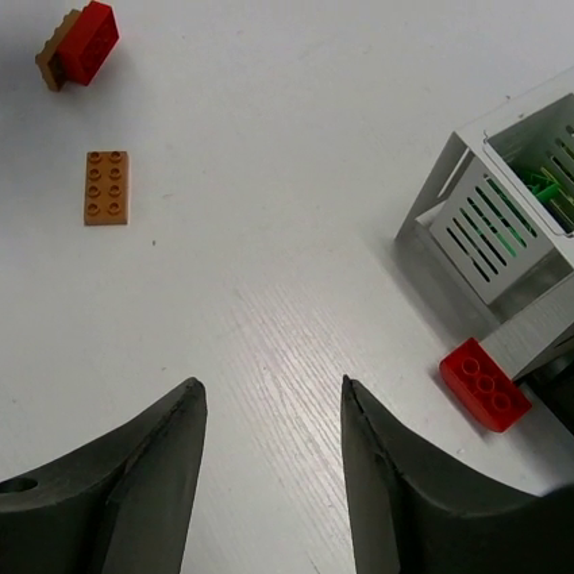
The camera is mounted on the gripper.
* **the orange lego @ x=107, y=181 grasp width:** 3.2 centimetres.
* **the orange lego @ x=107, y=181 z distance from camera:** 41.6 centimetres.
